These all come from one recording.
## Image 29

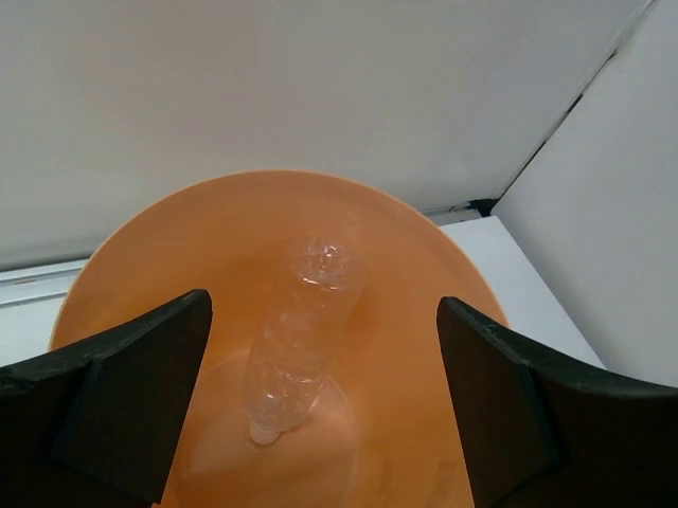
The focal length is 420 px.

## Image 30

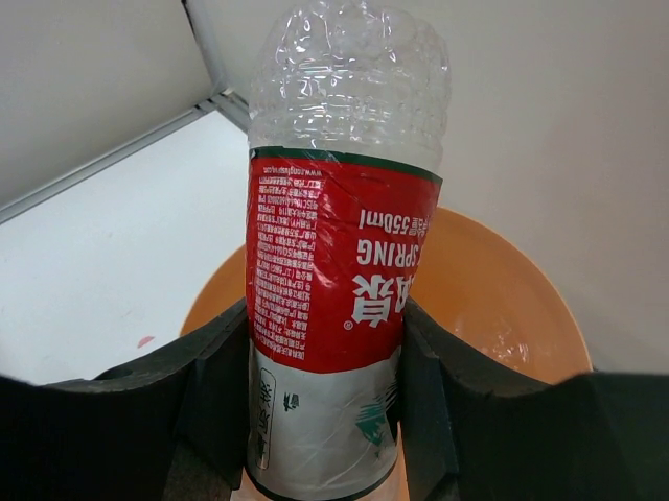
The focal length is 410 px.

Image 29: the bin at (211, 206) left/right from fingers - 8cm left
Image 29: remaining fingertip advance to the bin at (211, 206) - 13cm
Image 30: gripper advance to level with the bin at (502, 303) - 8cm
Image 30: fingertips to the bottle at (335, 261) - 5cm
